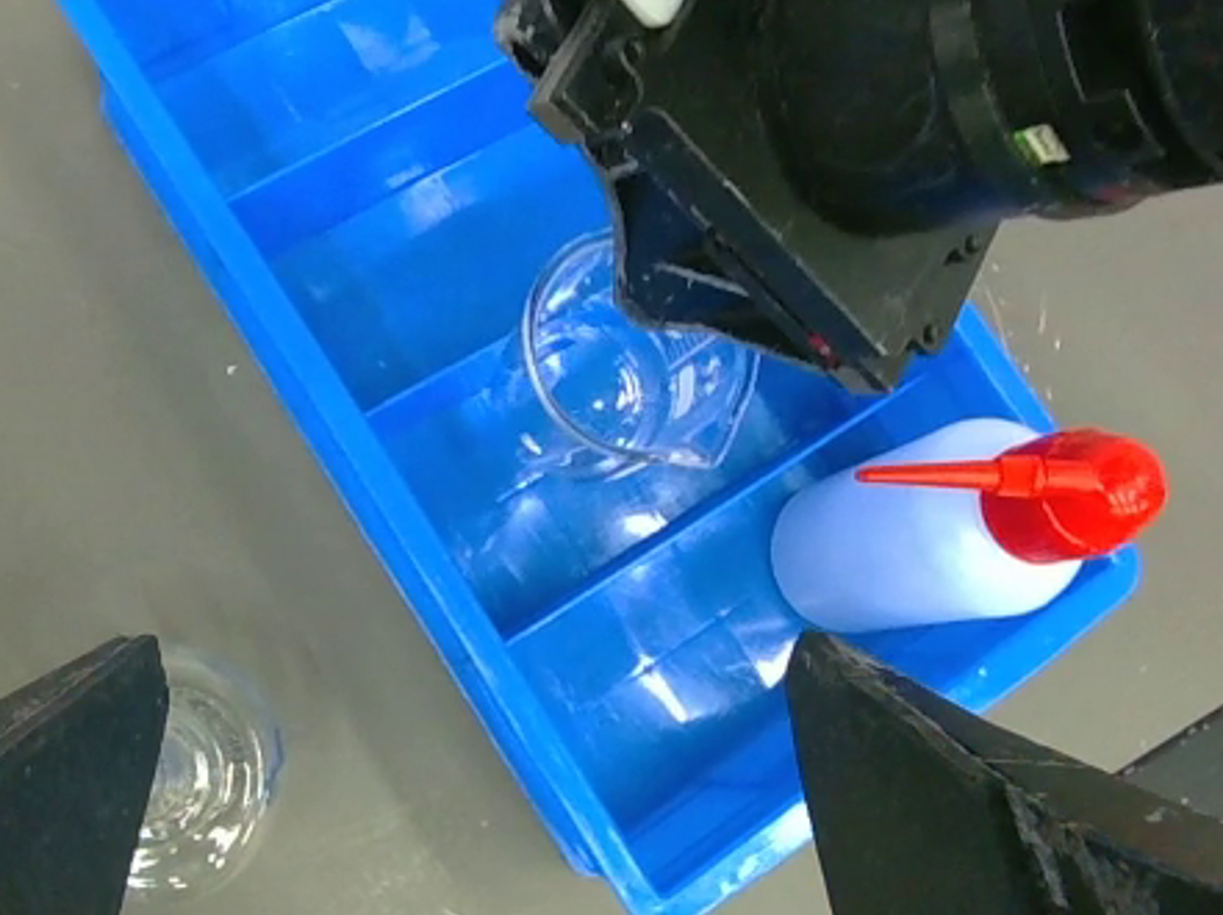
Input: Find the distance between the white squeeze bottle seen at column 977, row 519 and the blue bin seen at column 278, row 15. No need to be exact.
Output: Approx. 31 cm.
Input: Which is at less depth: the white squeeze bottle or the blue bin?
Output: The white squeeze bottle.
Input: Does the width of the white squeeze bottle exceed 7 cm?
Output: No.
